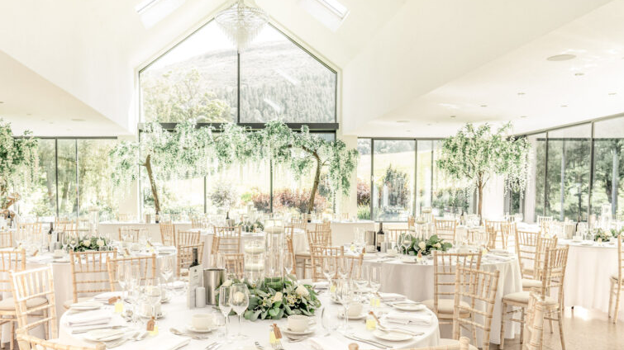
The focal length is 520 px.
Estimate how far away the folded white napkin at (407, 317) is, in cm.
313.5
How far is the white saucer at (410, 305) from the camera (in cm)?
342.8
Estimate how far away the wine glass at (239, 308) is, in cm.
277.1
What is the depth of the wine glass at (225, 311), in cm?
265.6
